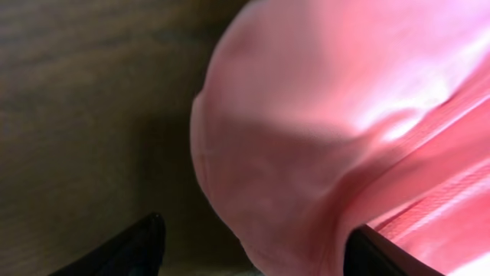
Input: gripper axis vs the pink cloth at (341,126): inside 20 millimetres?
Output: no
